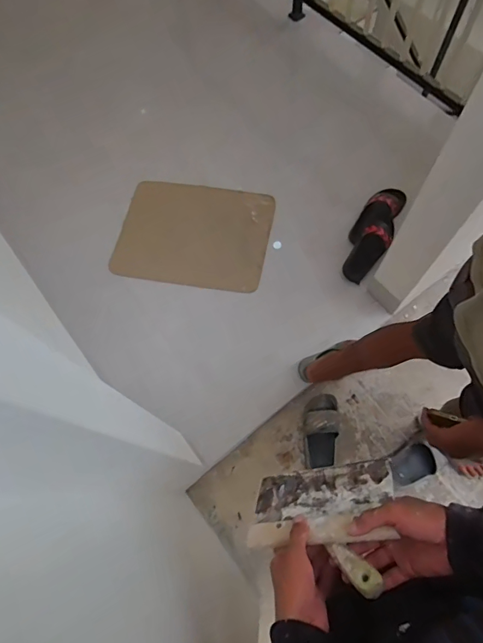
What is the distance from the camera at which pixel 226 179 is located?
7.200 feet

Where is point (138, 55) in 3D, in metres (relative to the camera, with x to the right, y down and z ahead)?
(-0.537, -1.388, 2.190)

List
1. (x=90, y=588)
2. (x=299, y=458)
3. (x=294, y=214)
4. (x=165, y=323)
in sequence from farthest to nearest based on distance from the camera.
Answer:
1. (x=294, y=214)
2. (x=165, y=323)
3. (x=299, y=458)
4. (x=90, y=588)

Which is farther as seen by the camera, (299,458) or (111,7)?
(111,7)

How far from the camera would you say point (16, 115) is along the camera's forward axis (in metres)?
2.12

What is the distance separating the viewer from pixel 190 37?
7.788 feet

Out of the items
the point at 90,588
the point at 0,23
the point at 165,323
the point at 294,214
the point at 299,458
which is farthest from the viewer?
the point at 0,23

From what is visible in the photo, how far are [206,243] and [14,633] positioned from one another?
132.0cm

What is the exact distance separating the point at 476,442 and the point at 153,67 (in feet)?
7.80

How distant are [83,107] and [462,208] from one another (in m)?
1.98

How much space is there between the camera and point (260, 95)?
7.524 ft

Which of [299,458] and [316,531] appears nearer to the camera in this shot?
[316,531]

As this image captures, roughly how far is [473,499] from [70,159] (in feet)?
7.49

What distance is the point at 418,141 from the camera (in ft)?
5.64

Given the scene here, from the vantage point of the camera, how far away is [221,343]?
159.2 cm

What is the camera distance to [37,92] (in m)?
2.13

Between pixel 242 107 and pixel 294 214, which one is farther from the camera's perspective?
pixel 242 107

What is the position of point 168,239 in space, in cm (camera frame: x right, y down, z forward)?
(-27.5, -30.8, 158.3)

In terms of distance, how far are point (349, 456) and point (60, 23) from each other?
8.115 ft

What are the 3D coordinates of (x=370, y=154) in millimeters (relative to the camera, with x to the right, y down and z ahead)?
(564, -734, 1842)

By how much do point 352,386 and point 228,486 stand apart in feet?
1.75

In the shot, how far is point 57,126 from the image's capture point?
213.8cm

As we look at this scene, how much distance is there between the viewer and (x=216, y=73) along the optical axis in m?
2.37
